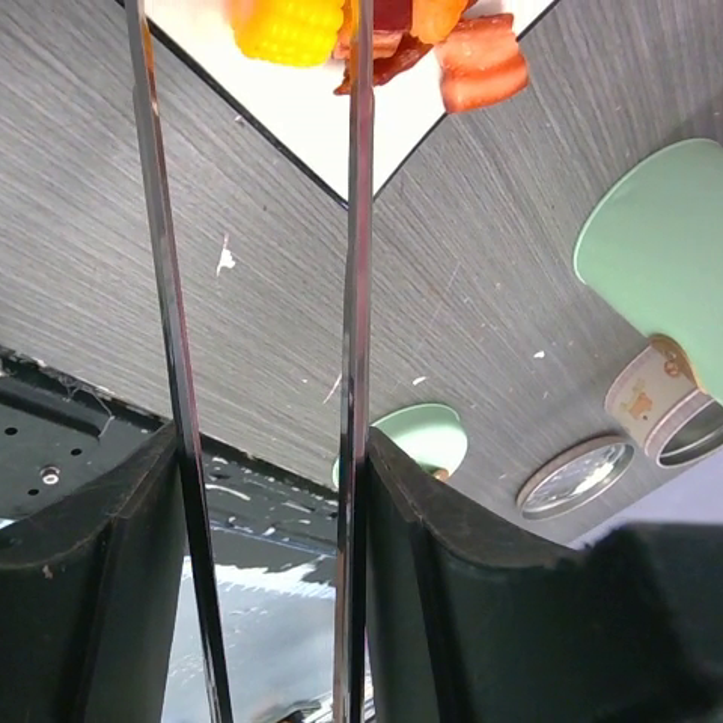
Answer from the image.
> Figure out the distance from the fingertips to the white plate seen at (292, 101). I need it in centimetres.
13.4 cm
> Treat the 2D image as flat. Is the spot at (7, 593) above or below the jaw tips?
below
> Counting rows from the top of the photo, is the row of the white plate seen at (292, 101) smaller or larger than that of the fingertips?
smaller
